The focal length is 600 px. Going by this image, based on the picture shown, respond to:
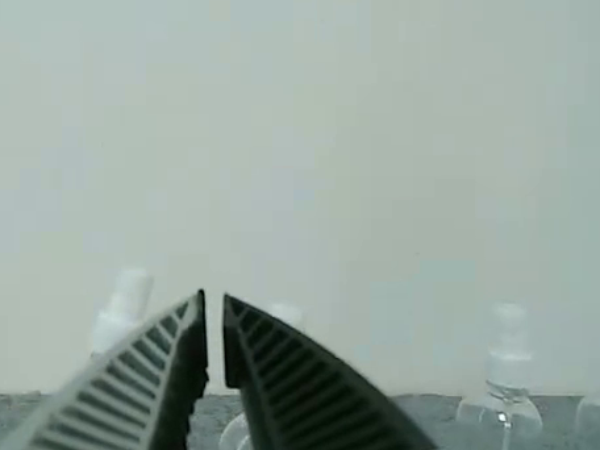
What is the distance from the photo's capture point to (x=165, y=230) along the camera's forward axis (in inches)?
15.33

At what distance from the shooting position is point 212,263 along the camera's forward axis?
0.408 m

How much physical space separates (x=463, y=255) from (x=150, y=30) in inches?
11.26

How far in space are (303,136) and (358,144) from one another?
4.1 cm

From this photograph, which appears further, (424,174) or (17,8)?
(424,174)

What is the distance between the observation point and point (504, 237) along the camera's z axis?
1.576ft

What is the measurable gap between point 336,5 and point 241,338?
12.20 inches

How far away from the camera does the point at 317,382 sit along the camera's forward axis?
0.308ft

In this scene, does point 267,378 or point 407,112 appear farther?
point 407,112

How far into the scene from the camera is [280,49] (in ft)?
1.219

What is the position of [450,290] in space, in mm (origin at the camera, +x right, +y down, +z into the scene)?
(118, 51, 480)

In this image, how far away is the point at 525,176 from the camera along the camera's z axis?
0.467m

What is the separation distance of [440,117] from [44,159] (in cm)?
26.6

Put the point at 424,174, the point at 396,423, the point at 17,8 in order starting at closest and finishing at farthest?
the point at 396,423, the point at 17,8, the point at 424,174

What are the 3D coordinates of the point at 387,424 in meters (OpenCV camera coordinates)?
(0.012, 0.027, 0.084)

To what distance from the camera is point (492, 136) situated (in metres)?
0.445

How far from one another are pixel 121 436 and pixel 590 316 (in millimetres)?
532

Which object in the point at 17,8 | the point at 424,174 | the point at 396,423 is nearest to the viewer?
the point at 396,423

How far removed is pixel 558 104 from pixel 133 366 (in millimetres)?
432

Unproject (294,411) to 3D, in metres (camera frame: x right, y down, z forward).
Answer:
(-0.001, 0.027, 0.089)

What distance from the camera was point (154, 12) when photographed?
340 millimetres

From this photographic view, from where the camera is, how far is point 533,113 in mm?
450
